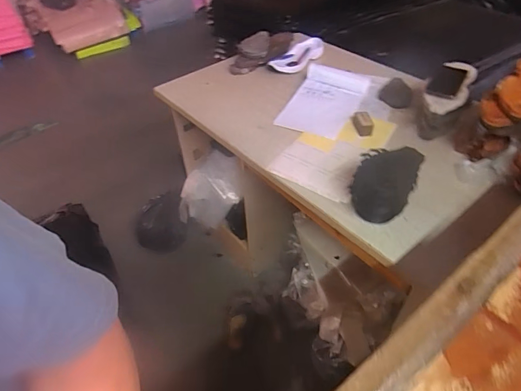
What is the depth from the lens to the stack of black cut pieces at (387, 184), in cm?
76.3
